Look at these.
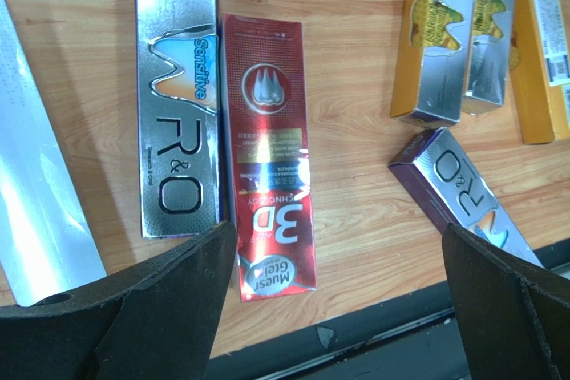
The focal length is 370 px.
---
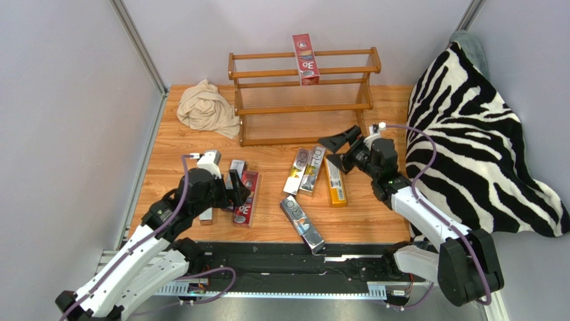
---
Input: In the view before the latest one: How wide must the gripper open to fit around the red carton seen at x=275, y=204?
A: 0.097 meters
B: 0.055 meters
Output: B
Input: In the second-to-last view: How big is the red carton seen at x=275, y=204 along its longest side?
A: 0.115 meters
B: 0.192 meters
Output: B
